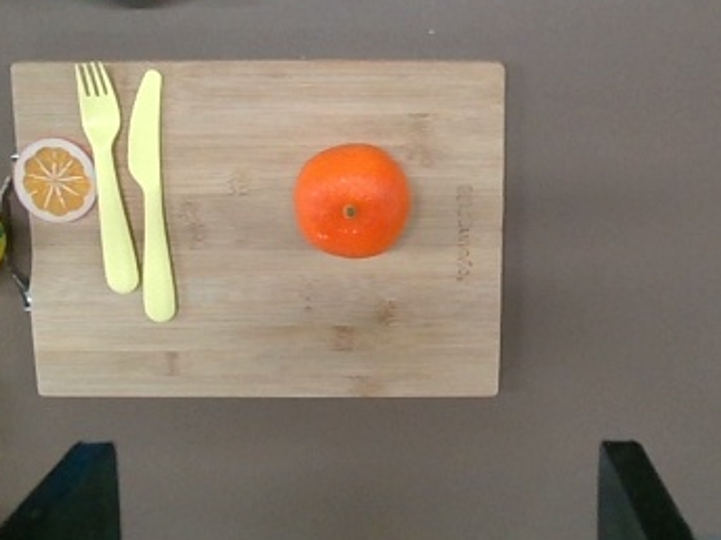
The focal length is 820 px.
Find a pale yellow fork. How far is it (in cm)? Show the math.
Pixel: (99, 112)
Opposite edges: (94, 64), (122, 293)
Span in the image = sqrt((122 - 94)**2 + (293 - 64)**2) = 231 px
Real span ~ 15.7 cm
Distance = focal length * real span / span in the image = 820 * 15.7 / 231 = 55.7 cm
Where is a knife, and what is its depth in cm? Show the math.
Pixel: (146, 116)
Opposite edges: (142, 79), (158, 320)
Span in the image = sqrt((158 - 142)**2 + (320 - 79)**2) = 242 px
Real span ~ 16.7 cm
Distance = focal length * real span / span in the image = 820 * 16.7 / 242 = 56.6 cm
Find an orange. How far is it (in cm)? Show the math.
Pixel: (352, 194)
Opposite edges: (295, 200), (410, 200)
Span in the image = 410 - 295 = 115 px
Real span ~ 7.2 cm
Distance = focal length * real span / span in the image = 820 * 7.2 / 115 = 51.3 cm
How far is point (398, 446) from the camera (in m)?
0.599
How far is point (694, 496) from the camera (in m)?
0.609
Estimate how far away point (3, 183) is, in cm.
56.2
